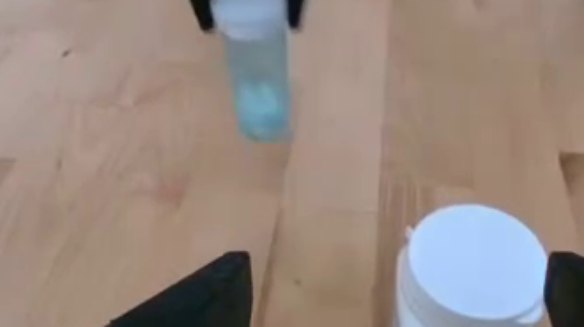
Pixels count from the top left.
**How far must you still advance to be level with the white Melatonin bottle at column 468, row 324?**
approximately 2.9 centimetres

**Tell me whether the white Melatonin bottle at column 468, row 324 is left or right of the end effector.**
right

